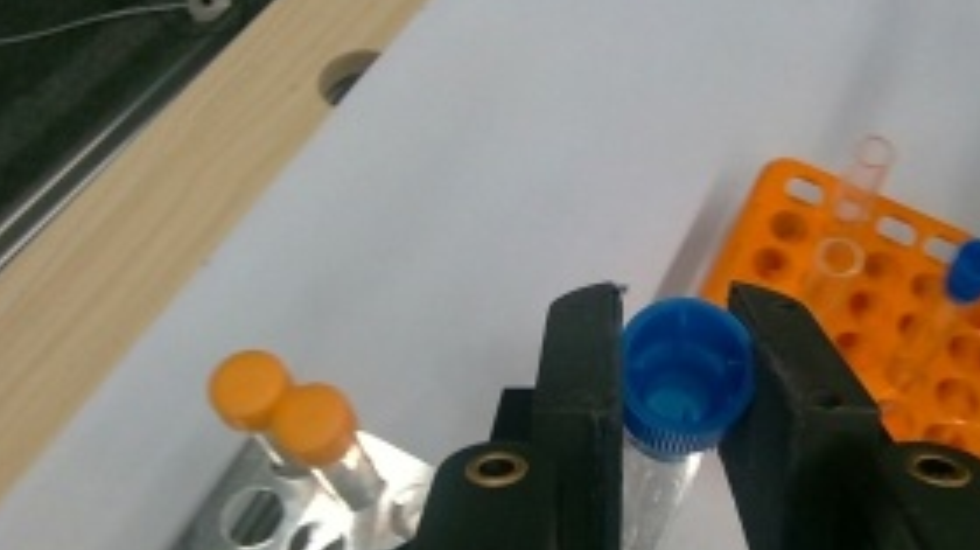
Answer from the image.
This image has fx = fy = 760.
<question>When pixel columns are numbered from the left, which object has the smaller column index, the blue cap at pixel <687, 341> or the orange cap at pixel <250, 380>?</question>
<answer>the orange cap</answer>
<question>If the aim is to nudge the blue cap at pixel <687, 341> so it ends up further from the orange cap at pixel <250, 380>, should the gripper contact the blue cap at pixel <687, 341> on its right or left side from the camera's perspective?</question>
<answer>left</answer>
